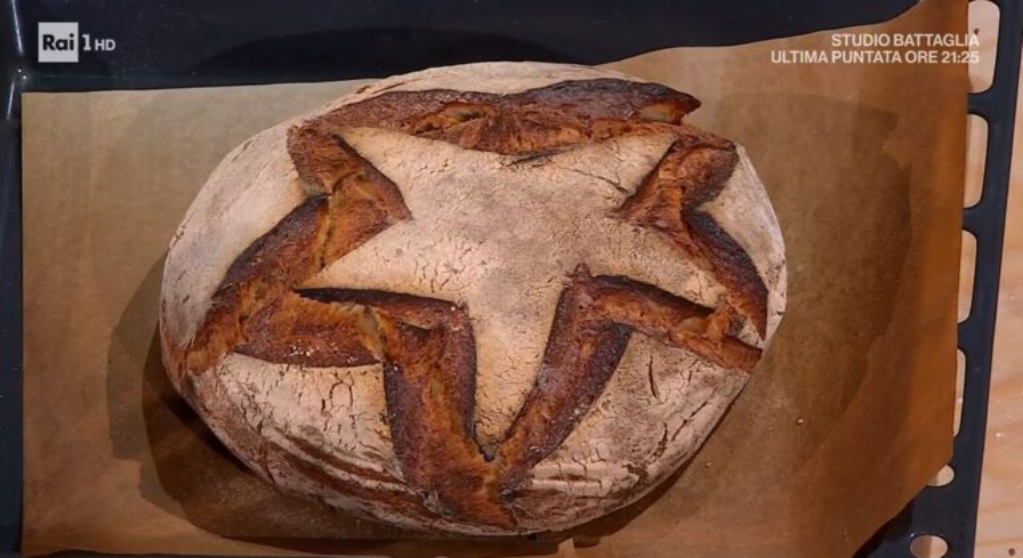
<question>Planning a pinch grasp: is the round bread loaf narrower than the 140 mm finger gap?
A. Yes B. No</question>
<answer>B</answer>
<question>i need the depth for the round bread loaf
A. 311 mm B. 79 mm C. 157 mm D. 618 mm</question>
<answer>D</answer>
